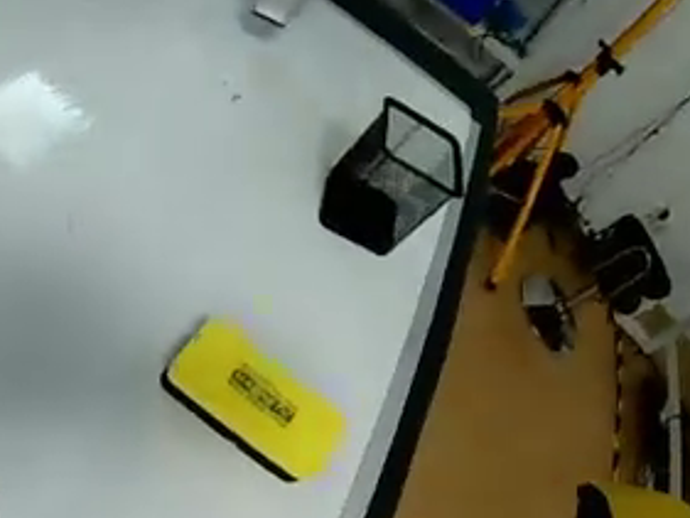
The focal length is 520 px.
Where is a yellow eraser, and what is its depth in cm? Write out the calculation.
Pixel: (219, 376)
Edges: (187, 346), (327, 458)
Apparent size = sqrt((327 - 187)**2 + (458 - 346)**2) = 179 px
Physical size ~ 11.1 cm
Depth = focal length * physical size / apparent size = 520 * 11.1 / 179 = 32.2 cm
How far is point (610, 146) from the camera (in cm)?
222.1
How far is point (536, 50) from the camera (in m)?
2.043
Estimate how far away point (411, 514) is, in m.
1.225
